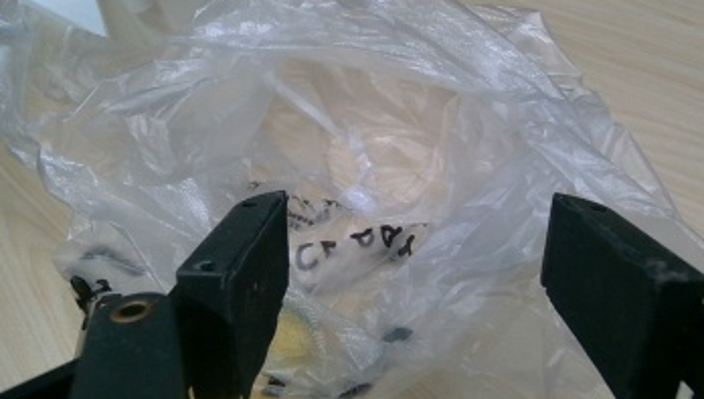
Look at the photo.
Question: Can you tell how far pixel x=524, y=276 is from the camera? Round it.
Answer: Roughly 7 inches.

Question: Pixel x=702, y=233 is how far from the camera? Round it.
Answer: Roughly 9 inches.

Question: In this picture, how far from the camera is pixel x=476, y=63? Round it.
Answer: Roughly 8 inches.

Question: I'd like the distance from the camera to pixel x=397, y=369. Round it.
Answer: Roughly 6 inches.

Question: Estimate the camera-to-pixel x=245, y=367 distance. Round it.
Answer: Roughly 3 inches.

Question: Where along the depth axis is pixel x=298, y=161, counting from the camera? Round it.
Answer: Roughly 11 inches.

